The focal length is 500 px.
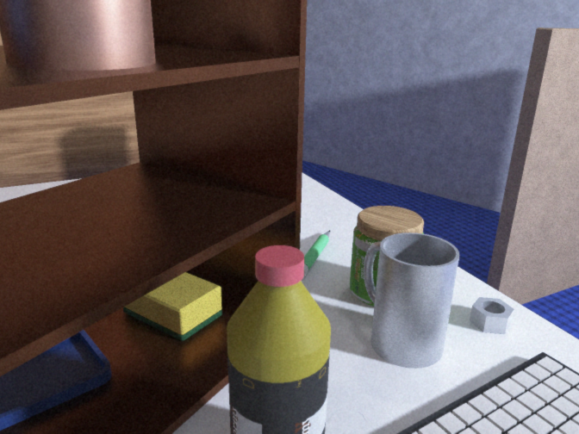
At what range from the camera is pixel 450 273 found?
43.9 centimetres

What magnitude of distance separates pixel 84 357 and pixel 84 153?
63.4cm

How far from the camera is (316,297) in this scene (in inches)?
23.01

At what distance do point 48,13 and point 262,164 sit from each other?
23.7cm

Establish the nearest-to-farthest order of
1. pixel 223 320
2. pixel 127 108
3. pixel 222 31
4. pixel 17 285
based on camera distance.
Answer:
pixel 17 285
pixel 222 31
pixel 223 320
pixel 127 108

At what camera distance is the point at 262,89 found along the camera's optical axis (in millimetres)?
458

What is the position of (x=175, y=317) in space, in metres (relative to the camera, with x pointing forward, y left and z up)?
(0.483, 0.109, -0.096)

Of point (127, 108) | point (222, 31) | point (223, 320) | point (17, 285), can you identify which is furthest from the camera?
point (127, 108)

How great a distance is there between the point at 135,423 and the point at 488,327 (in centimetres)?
35.6

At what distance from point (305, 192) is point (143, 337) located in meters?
0.482

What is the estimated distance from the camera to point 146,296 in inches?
19.73

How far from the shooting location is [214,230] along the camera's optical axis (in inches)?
16.24

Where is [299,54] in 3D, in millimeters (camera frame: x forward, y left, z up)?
(426, -9, 138)

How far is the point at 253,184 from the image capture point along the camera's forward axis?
0.500 meters

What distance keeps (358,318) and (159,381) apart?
219 millimetres

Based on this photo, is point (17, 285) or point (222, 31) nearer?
point (17, 285)

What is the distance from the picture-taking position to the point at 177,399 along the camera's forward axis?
41.8cm

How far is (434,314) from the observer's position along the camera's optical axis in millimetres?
450

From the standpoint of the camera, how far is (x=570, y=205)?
78.51 inches

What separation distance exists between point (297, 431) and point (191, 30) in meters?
0.367

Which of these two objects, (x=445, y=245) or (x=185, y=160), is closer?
(x=445, y=245)

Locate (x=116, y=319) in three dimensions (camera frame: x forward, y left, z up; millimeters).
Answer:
(523, 177, -106)

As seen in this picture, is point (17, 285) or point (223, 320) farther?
point (223, 320)
